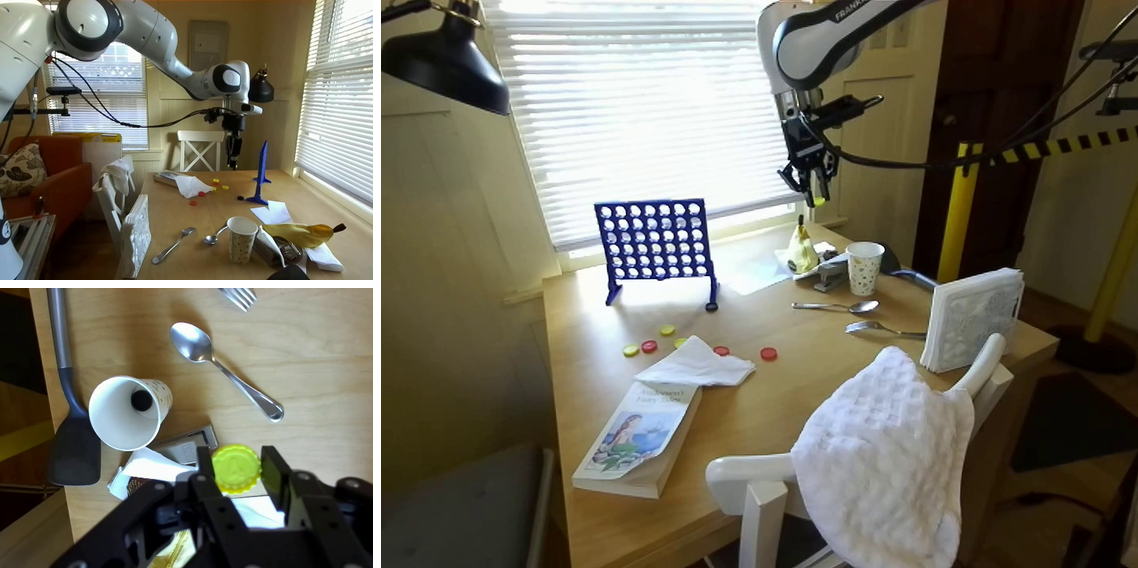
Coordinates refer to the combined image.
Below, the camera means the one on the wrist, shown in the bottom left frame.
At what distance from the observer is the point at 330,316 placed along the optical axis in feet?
1.167

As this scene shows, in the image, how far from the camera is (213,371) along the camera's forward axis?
0.402 m

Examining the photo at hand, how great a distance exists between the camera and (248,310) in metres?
0.374

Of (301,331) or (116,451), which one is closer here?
(301,331)

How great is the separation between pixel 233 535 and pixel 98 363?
1.326 ft

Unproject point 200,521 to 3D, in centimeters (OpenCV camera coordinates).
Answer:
(0.5, 3.4, 10.4)

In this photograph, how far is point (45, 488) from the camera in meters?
1.445

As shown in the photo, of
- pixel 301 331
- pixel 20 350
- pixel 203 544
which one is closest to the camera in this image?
pixel 203 544

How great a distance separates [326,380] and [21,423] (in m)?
1.493

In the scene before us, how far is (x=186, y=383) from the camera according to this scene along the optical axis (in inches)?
16.34

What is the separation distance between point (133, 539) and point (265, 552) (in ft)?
0.138

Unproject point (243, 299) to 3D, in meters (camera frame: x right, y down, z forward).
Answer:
(0.074, -0.167, 0.371)

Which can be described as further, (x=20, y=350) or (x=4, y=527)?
(x=20, y=350)

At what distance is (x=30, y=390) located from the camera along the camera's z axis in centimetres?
139.1

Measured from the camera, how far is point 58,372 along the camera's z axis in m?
0.422

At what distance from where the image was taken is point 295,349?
0.372 meters

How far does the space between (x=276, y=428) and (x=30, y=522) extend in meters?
1.038

